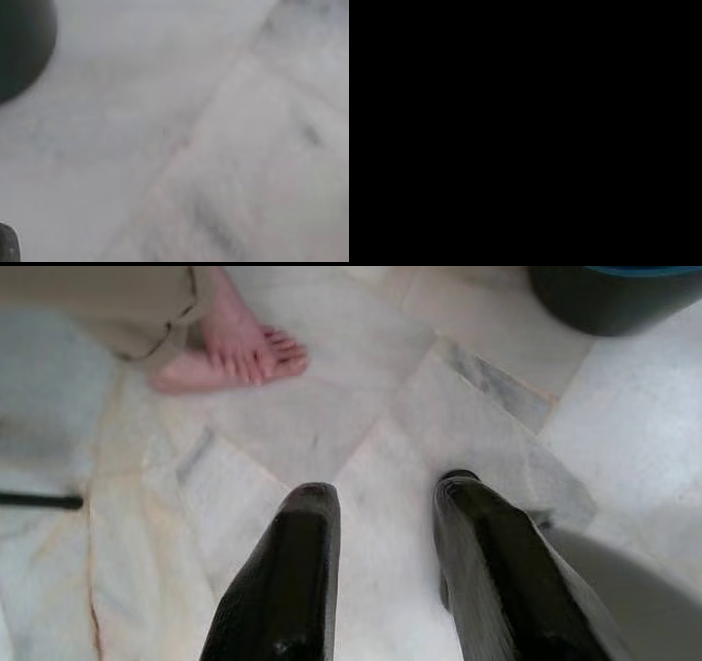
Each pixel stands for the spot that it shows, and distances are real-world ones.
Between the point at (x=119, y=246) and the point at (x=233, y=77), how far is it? The distance separating the point at (x=233, y=77) and the point at (x=119, y=246) is roughly 26.6 cm.
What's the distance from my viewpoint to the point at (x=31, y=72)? In this image, the depth of the point at (x=31, y=72) is roughly 70.0 cm.
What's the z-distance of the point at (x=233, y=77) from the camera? From the viewpoint of this photo, the point at (x=233, y=77) is 74.3 cm away.
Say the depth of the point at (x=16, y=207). From the look of it, the point at (x=16, y=207) is 69.5 cm from the camera.
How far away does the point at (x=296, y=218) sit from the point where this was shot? The point at (x=296, y=218) is at a depth of 69.4 cm.
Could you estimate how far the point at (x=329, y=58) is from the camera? The distance between the camera and the point at (x=329, y=58) comes out to 75.2 cm.
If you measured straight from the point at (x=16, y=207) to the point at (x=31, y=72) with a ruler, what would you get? The direct distance between the point at (x=16, y=207) and the point at (x=31, y=72) works out to 17.5 cm.
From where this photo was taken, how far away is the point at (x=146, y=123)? Relative to the camera, the point at (x=146, y=123) sits at a depth of 72.5 cm.
